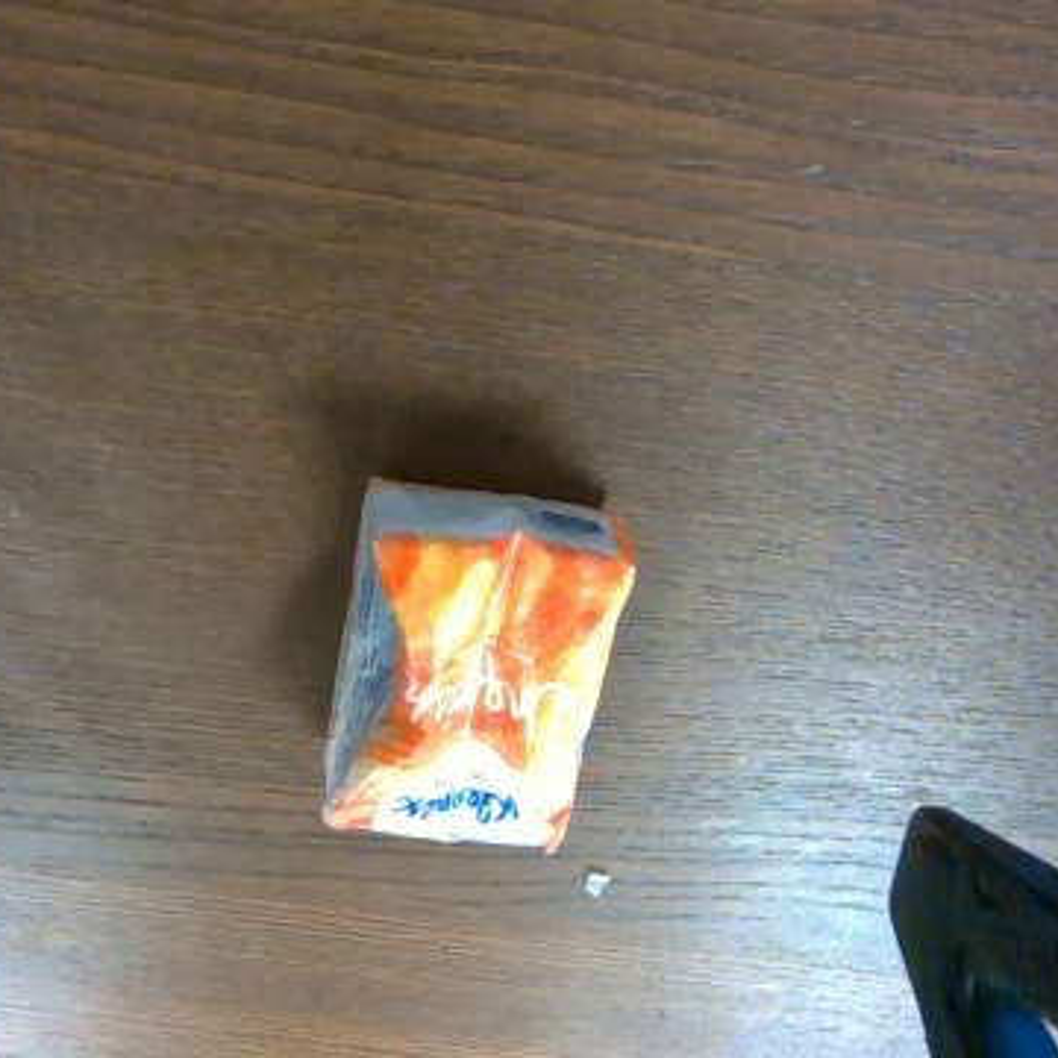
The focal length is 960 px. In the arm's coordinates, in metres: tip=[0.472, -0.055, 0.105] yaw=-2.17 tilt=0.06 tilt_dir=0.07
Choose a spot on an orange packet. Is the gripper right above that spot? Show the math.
Orange packet: at (492, 586)
Spot straight below the gripper: (445, 526)
Offset right in the picture: about 0.009 m
Offset up in the picture: about -0.011 m
Picture right, in the arm's axes = (cos(yaw), sin(yaw)) = (cos(-2.17), sin(-2.17)) = (-0.564, -0.826)
Picture up, in the arm's axes = (-sin(yaw), cos(yaw)) = (0.826, -0.564)
Move = offset right * picture right + offset up * picture up = 0.009 * (-0.564, -0.826) + (-0.011) * (0.826, -0.564) = (-0.014, -0.001) m
Target = tip + move = (0.472, -0.055) + (-0.014, -0.001) = (0.458, -0.056) m
Length of the move = sqrt((-0.014)^2 + (-0.001)^2) = 0.014 m
Lined up (within 0.02 m)? 0.014 < 0.02, so yes
